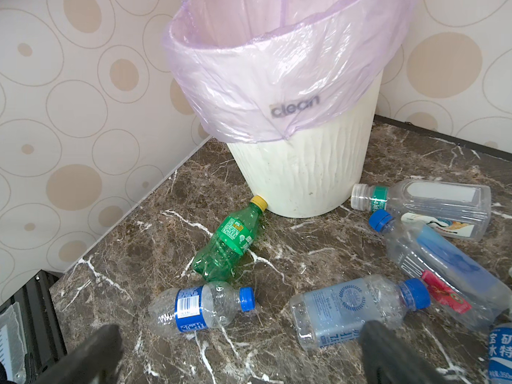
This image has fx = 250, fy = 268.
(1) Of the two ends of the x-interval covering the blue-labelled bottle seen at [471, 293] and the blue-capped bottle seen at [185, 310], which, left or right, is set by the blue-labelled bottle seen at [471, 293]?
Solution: right
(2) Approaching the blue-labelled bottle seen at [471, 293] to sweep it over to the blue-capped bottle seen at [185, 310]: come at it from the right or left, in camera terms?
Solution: right
